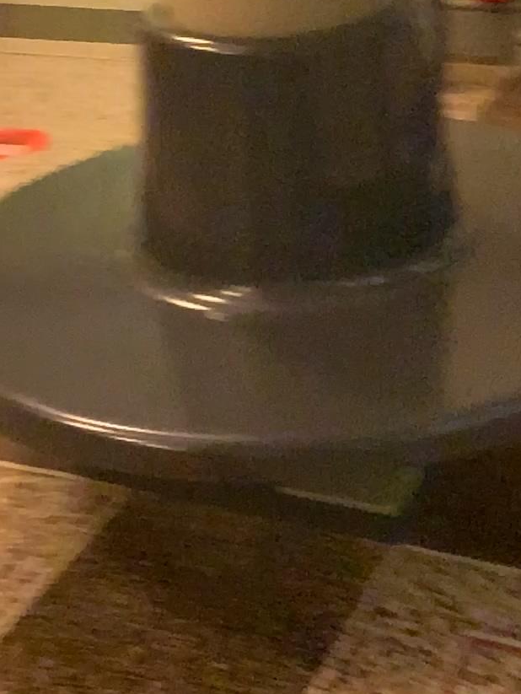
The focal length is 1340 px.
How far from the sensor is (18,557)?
240 cm

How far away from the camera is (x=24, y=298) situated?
231cm

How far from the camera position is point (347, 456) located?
6.06 ft

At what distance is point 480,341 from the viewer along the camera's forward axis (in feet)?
6.68

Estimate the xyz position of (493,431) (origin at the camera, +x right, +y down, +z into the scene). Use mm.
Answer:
(326, 117, 1885)

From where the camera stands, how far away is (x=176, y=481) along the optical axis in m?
1.91

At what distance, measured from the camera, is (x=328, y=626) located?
2170mm

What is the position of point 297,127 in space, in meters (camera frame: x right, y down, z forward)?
(0.06, -0.34, 2.06)

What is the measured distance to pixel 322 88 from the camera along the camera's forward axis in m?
2.04

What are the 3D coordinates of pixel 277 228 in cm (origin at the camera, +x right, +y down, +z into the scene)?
(3, -19, 214)

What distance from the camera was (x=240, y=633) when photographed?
2.18m

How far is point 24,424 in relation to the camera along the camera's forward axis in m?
2.01
